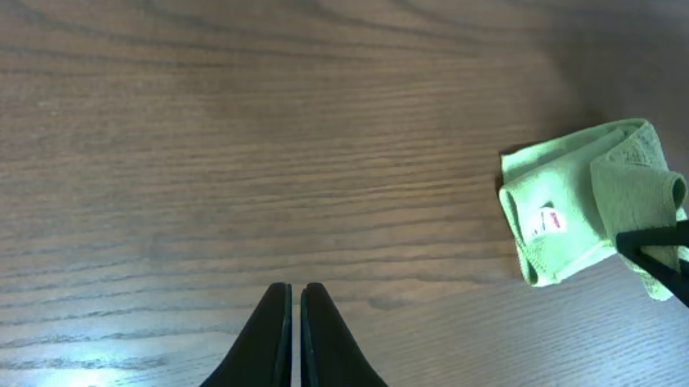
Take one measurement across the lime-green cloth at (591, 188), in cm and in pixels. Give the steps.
True span: about 11.0 cm
Opposite edges: (574, 134), (612, 254)
Apparent span = sqrt((612 - 574)^2 + (254 - 134)^2) = 126 px
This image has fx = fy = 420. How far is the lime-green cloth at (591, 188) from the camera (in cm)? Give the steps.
Distance from the camera = focal length * true span / apparent span = 420 * 11.0 / 126 = 36.7 cm
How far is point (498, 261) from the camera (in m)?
0.346
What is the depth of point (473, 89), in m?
0.349
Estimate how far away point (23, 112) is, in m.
0.255
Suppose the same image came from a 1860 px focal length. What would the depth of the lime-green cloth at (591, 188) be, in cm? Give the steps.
Distance from the camera = focal length * true span / apparent span = 1860 * 11.0 / 126 = 162.4 cm
